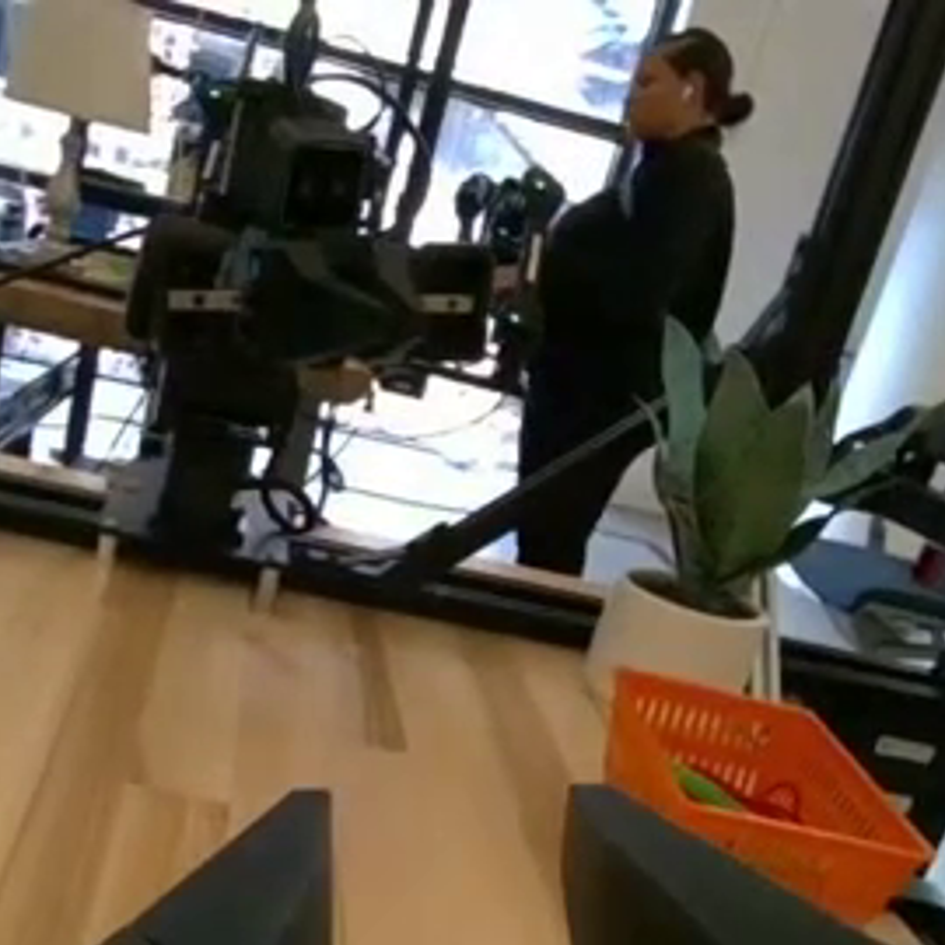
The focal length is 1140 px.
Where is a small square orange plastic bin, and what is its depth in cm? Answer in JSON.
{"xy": [820, 838], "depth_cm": 45.7}
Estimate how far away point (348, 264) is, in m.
0.563
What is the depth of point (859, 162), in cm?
67.9
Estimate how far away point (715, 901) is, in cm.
8.0
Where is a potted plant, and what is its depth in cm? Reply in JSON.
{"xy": [743, 453], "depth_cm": 64.6}
